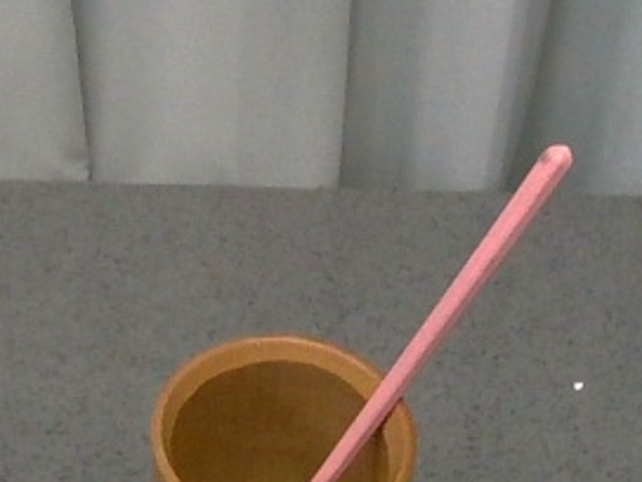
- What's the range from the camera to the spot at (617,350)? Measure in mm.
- 534 mm
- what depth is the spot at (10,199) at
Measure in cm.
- 60.2 cm
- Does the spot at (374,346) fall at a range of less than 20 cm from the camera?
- no
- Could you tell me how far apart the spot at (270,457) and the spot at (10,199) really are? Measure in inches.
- 12.9 in
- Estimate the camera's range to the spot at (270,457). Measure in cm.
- 35.4 cm
